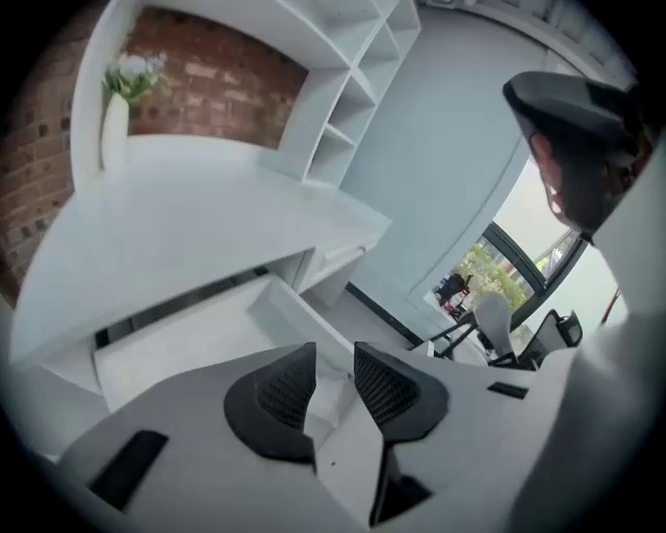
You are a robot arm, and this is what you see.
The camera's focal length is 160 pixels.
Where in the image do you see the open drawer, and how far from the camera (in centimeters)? <199, 338>, 20.7 centimetres
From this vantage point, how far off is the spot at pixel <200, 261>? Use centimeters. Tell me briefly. Approximately 13.7 centimetres.
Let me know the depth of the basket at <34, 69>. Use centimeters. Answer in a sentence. I don't see any basket in this image.
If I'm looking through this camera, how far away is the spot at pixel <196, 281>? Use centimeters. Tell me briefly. Around 12.0 centimetres.
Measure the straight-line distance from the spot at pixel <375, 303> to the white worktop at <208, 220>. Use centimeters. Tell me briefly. Somewhere around 123.5 centimetres.
